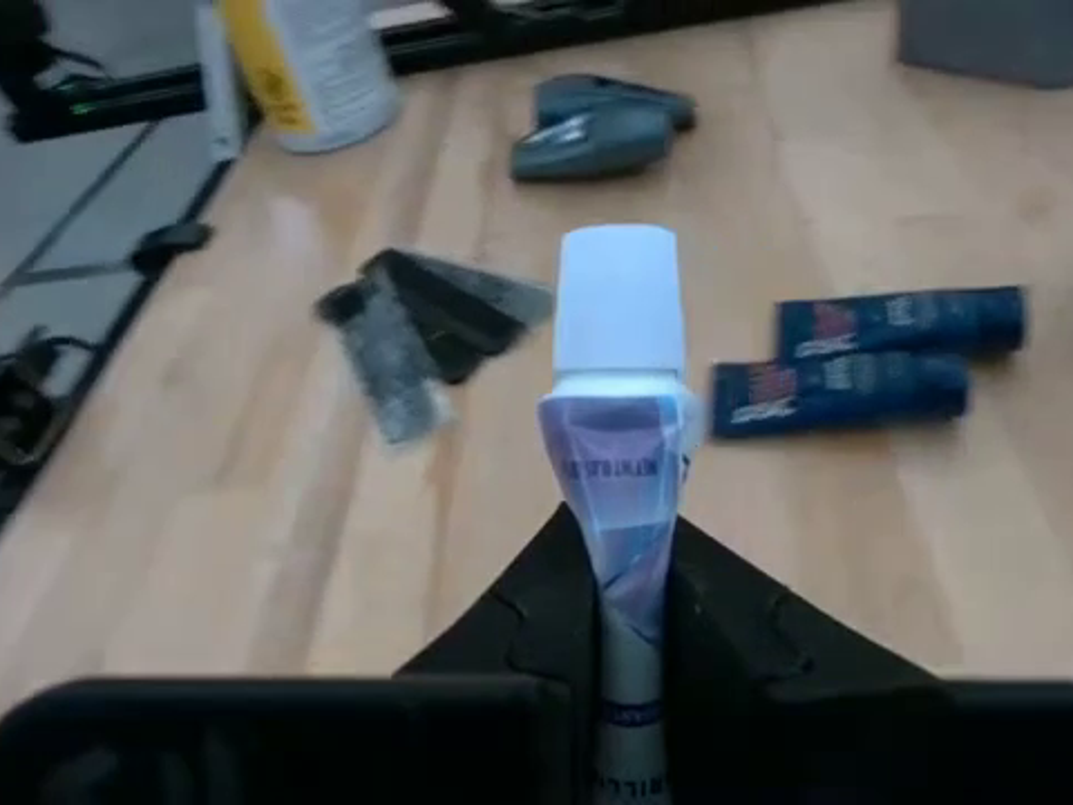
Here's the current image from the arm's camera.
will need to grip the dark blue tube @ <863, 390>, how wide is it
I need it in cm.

2.9 cm

